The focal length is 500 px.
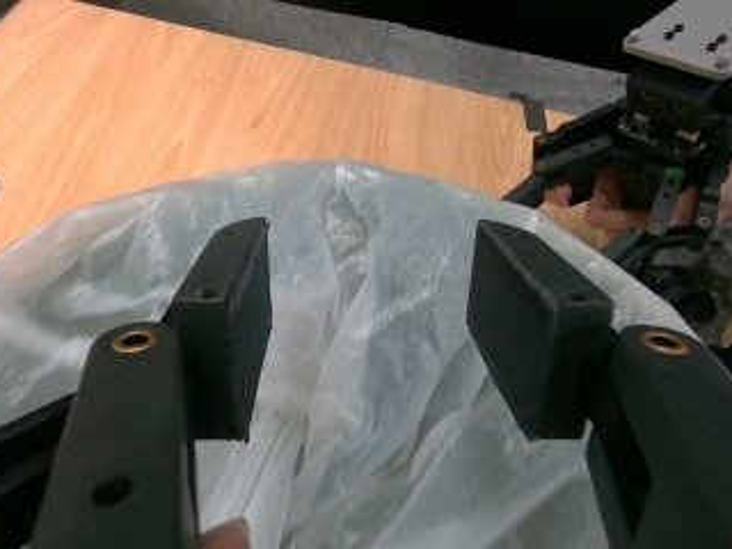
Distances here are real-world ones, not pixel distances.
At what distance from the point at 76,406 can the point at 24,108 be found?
0.456 metres

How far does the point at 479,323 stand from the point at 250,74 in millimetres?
422

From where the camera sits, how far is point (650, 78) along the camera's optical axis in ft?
0.893

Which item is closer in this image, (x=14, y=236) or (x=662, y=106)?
(x=662, y=106)

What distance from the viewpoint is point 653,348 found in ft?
0.249

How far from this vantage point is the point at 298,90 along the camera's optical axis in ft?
1.509

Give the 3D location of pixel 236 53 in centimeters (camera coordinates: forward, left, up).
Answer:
(47.3, 12.5, 21.4)

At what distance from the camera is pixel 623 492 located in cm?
6.9

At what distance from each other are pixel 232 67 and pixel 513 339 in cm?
45.0

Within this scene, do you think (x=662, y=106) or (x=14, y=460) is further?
(x=662, y=106)

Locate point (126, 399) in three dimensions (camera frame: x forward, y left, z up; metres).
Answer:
(0.062, 0.031, -0.016)

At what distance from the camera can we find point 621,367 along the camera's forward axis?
75 millimetres

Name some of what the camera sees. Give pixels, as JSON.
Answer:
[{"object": "crumpled bag", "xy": [374, 390]}]

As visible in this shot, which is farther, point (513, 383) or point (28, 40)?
point (28, 40)

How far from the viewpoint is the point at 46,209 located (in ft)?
1.177

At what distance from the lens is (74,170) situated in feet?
1.248

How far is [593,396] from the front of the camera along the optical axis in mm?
82
